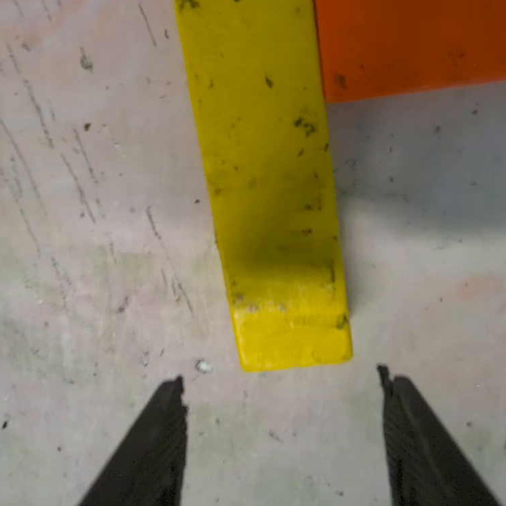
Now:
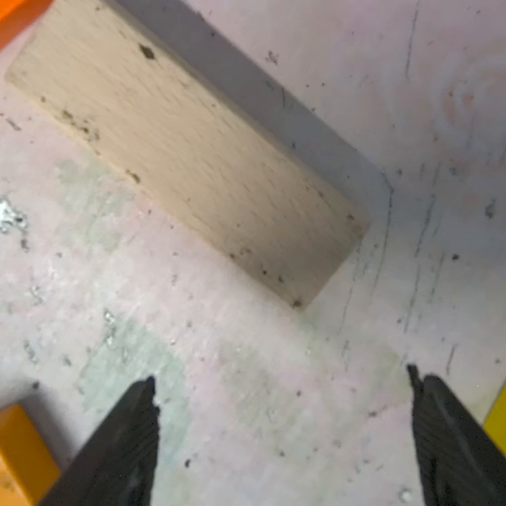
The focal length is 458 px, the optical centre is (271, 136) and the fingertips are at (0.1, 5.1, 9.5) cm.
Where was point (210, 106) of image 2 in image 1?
out of view
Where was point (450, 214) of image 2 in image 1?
[52, 89]
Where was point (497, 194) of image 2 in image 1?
[81, 42]
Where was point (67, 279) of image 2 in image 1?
out of view
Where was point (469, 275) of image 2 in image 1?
[111, 136]
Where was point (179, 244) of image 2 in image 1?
out of view
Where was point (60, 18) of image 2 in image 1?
out of view
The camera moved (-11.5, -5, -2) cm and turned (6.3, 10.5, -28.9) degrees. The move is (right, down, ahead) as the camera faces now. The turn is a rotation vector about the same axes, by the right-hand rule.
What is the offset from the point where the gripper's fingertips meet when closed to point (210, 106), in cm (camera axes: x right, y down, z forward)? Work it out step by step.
Match in image 1: out of view, so can't triangulate
Depth by eye ≈ 10.9 cm
Right of the camera = (x − centre x) × depth / focal length = (210 − 271) × 10.9 / 458 = -1.5 cm
Down from the camera = (y − centre y) × depth / focal length = (106 − 136) × 10.9 / 458 = -0.7 cm
From the fingertips = (right, down, depth) − fingertips = (-1.5, -0.7, 10.9) − (0.1, 5.1, 9.5) = (-1.6, -5.8, 1.4) cm
Between the fingers? no
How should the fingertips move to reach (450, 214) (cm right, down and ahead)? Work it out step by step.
Match in image 1: (52, 89)
Lens distortion: small
Without the rotation = (52, 89) rotated by (-6.3, -10.5, 28.9) degrees = (-9, 5)
Shift in x = -9 − 450 = -459 px
Pixels from centre = -9 − 271 = -280 px
Depth = (focal length × move right − pixels from centre × move ahead) / shift = (458 × (-11.5) − (-280) × (-2)) / (-459) = (-5267 − 560) / (-459) = -5827 / (-459) = 12.7 cm
Right of the camera ≈ 4.9 cm
Down from the camera ≈ 2.0 cm
From the fingertips = (right, down, depth) − fingertips = (4.9, 2.0, 12.7) − (0.1, 5.1, 9.5) = (4.8, -3.1, 3.2) cm
Between the fingers? no
